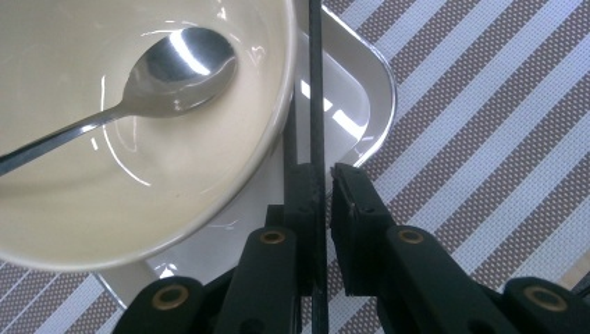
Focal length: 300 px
Query: Please compute the straight-line distance between the point at column 50, row 116 and the spoon at column 176, row 59.
A: 0.102 metres
B: 0.187 metres
C: 0.056 metres
Result: C
Query: Please compute the straight-line distance between the point at column 327, row 49 and the point at column 144, row 267.
A: 0.067 metres
B: 0.135 metres
Result: B
Query: Please compute the straight-line distance between the point at column 381, row 183 and the point at column 283, row 67.
A: 0.176 metres
B: 0.384 metres
C: 0.081 metres
Result: C
Query: Please compute the straight-line distance between the point at column 84, row 141 and the point at column 345, row 223.
A: 0.070 metres
B: 0.119 metres
C: 0.042 metres
D: 0.202 metres
Result: B
Query: When you look at this picture and think about how far things are from the camera, which would you say is nearer, the point at column 345, row 223 or the point at column 327, row 49?
A: the point at column 345, row 223
B: the point at column 327, row 49
Result: A
